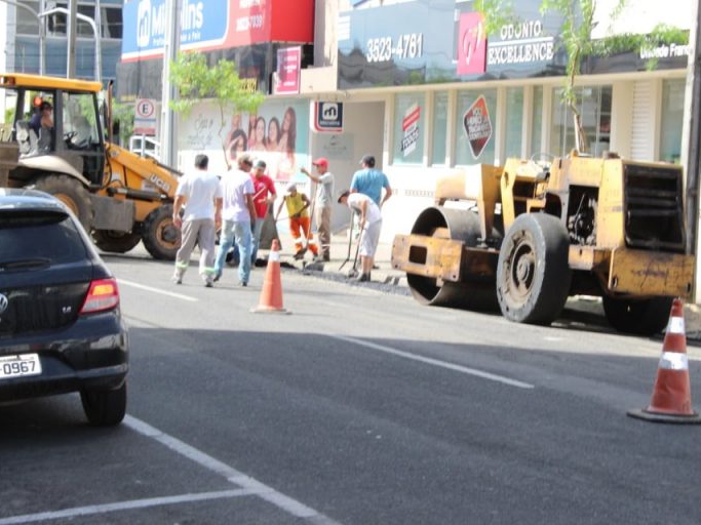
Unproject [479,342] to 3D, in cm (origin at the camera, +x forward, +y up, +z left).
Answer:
(1396, -81, -129)

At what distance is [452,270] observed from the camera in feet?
57.9

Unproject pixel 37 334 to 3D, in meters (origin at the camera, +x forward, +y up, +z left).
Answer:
(8.28, -0.43, 1.86)

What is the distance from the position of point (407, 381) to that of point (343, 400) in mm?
1124

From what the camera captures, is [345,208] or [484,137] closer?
[484,137]

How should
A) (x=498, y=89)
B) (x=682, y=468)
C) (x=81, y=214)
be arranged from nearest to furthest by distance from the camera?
(x=682, y=468) < (x=81, y=214) < (x=498, y=89)

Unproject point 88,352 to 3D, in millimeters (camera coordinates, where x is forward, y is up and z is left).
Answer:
(8393, -540, 1574)

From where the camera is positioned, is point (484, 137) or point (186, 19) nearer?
point (484, 137)

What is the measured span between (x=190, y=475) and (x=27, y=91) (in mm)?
17171

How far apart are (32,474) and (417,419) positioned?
2.83 m

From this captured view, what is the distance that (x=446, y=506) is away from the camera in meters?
7.09

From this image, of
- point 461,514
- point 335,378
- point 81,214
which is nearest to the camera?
point 461,514

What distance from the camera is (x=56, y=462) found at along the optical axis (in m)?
7.96

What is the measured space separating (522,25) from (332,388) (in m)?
15.1

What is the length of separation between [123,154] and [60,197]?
2060 mm

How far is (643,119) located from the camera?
23.7 metres

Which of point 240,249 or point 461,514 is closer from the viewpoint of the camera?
point 461,514

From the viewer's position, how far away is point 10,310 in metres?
8.18

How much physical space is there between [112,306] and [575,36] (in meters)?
12.6

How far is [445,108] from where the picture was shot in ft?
97.7

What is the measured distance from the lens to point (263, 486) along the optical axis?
292 inches

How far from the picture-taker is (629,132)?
23.9 m

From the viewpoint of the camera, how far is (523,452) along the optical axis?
8.50 m
